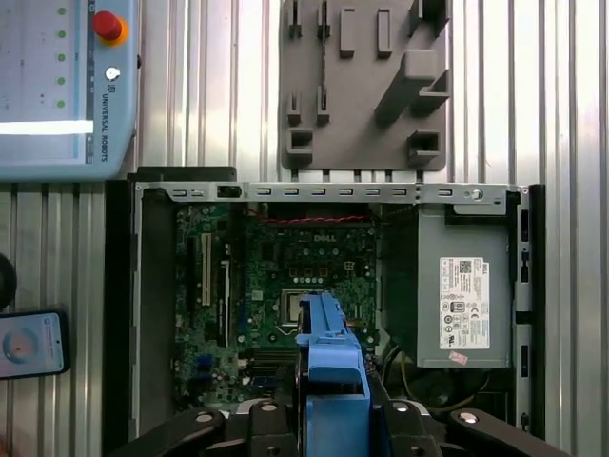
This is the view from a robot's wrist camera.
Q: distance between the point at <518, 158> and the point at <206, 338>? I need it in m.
roughly 0.452 m
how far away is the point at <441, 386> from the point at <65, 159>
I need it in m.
roughly 0.529 m
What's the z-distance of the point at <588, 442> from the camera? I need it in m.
roughly 0.471 m
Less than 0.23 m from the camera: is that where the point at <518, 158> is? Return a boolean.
false
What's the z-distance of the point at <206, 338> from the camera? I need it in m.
roughly 0.453 m
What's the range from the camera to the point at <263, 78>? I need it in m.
roughly 0.477 m
